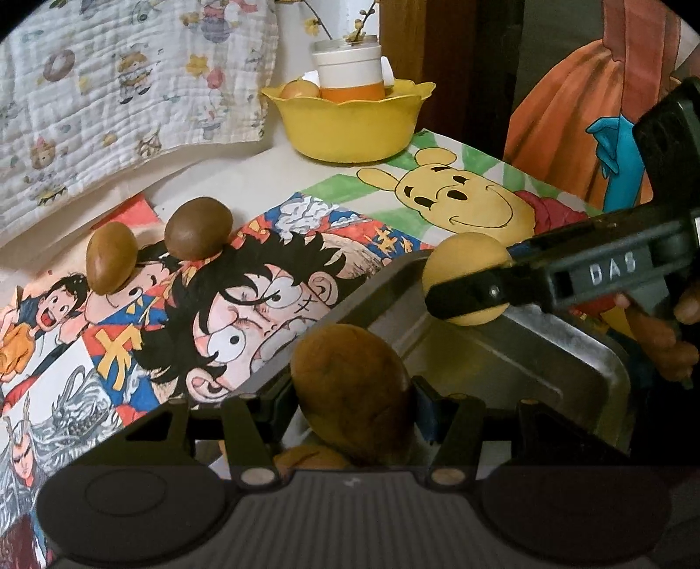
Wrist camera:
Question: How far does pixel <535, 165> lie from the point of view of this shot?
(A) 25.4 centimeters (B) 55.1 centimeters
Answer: (B) 55.1 centimeters

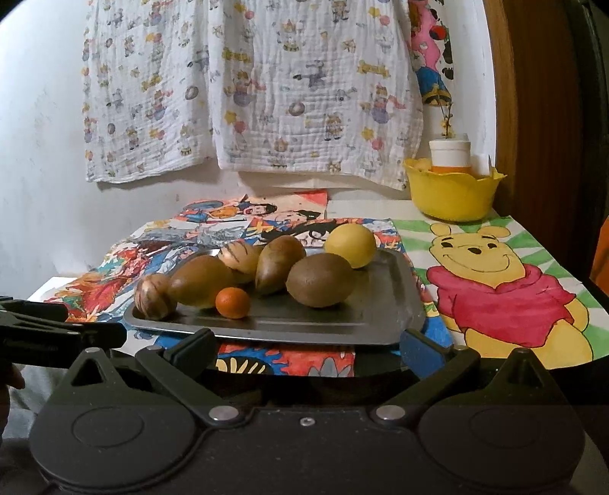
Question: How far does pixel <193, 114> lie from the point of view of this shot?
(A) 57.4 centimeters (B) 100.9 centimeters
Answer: (A) 57.4 centimeters

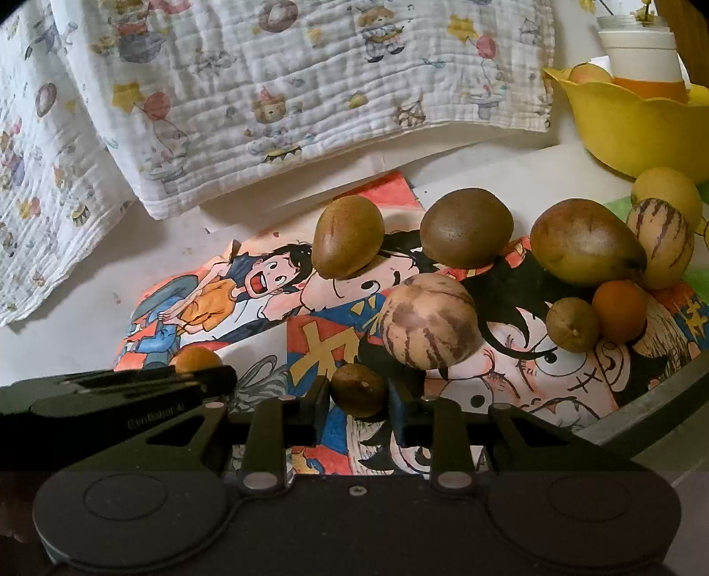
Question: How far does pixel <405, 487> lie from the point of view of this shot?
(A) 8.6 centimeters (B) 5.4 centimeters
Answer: (B) 5.4 centimeters

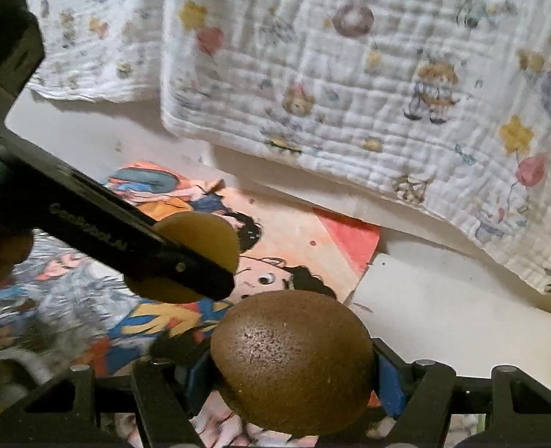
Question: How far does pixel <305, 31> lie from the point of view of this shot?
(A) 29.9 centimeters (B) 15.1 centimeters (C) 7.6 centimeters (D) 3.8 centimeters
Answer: (A) 29.9 centimeters

